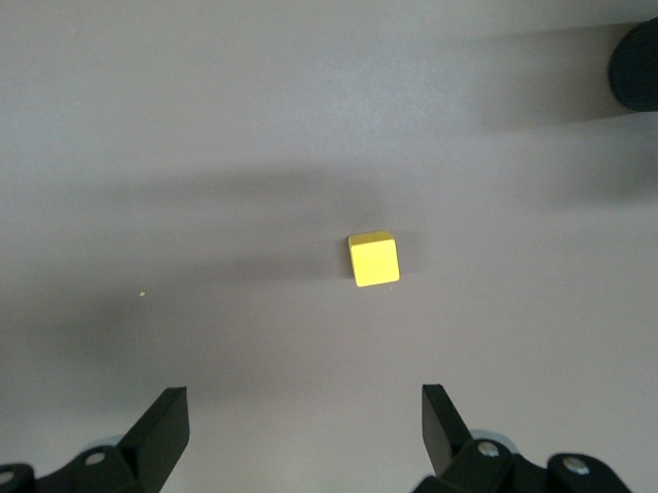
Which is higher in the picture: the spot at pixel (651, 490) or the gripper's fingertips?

the gripper's fingertips

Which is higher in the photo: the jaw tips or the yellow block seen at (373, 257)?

the yellow block seen at (373, 257)

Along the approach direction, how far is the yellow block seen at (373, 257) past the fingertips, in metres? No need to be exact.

0.28m

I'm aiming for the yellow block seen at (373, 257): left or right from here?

right

